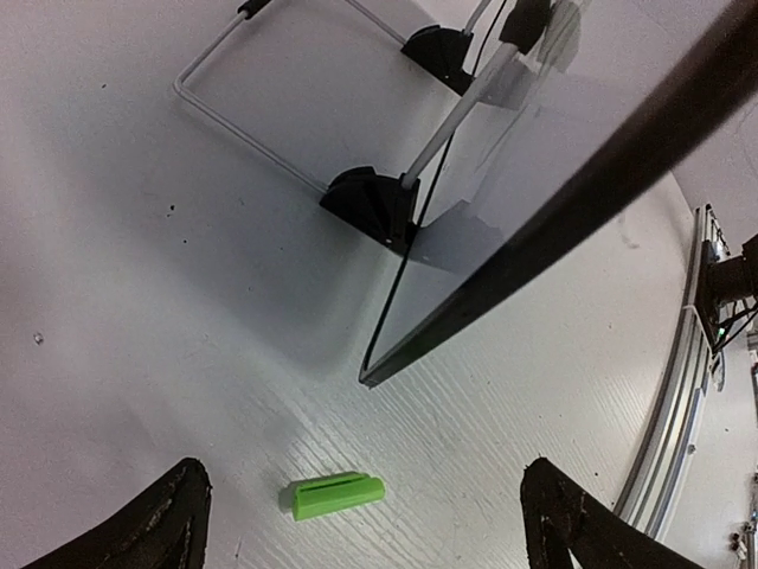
The gripper's vertical error to the small green cap located at column 336, row 494, expressed in its own frame, is 6.3cm down.
The side offset from the fingertips to the small green cap located at column 336, row 494 works out to 1.4cm to the left.
The remaining forward travel before the fingers are even with the small green cap located at column 336, row 494 is 3.7cm.
